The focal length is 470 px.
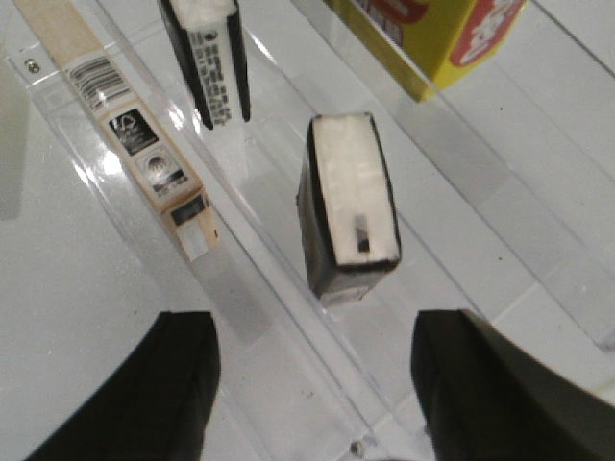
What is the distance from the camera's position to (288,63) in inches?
13.86

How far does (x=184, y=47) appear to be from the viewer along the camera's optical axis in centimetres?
18.2

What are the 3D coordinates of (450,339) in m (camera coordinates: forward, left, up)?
(0.100, -0.031, -0.025)

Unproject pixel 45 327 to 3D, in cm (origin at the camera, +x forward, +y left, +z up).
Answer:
(27.6, 15.0, -6.3)

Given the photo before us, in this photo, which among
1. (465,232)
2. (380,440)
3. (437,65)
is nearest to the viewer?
(437,65)

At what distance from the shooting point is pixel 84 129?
12.47 inches

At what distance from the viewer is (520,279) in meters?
0.309

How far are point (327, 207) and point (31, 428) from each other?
0.221 metres

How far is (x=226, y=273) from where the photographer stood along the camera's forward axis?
294 mm

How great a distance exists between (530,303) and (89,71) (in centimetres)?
28.8

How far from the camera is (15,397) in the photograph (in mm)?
262

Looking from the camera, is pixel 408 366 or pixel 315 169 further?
pixel 408 366

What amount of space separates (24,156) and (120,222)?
7.9 centimetres

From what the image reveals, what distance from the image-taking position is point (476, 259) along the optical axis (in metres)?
0.311

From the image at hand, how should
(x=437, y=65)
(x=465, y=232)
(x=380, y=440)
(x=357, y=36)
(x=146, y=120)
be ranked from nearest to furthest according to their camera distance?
(x=437, y=65), (x=357, y=36), (x=146, y=120), (x=380, y=440), (x=465, y=232)

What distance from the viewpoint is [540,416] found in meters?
0.072

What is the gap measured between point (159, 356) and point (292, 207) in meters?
0.222

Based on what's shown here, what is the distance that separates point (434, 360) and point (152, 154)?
0.170 meters

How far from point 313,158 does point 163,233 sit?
0.169 metres

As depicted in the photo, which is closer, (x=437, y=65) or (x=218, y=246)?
(x=437, y=65)

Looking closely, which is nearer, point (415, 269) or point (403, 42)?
point (403, 42)

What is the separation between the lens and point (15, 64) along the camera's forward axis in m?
0.330

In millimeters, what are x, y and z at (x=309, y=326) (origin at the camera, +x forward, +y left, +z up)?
(288, -3, -65)
